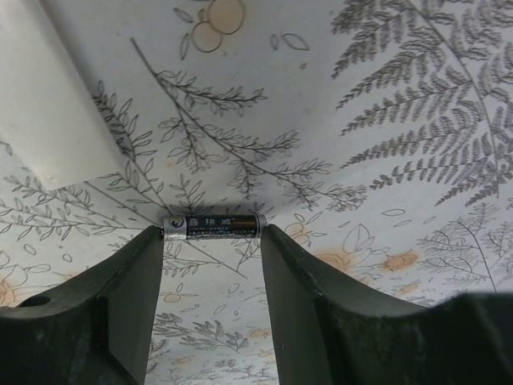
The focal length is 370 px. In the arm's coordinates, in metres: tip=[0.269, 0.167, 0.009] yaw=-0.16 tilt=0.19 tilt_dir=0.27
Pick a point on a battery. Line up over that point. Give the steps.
Battery: pixel (231, 227)
Going straight down, the gripper lands at: (210, 226)
Error right in the image ≈ 0.009 m
Error up in the image ≈ -0.002 m
Image right, in the arm's axes = (cos(yaw), sin(yaw)) = (cos(-0.16), sin(-0.16)) = (0.987, -0.159)
Image up, in the arm's axes = (-sin(yaw), cos(yaw)) = (0.159, 0.987)
Move = error right · image right + error up · image up = 0.009 · (0.987, -0.159) + (-0.002) · (0.159, 0.987) = (0.009, -0.003) m
Target = tip + move = (0.269, 0.167) + (0.009, -0.003) = (0.278, 0.164) m
Distance to move = √(0.009² + (-0.003)²) = 0.009 m
Lined up before moving (within 0.02 m)? 0.009 < 0.02, so yes
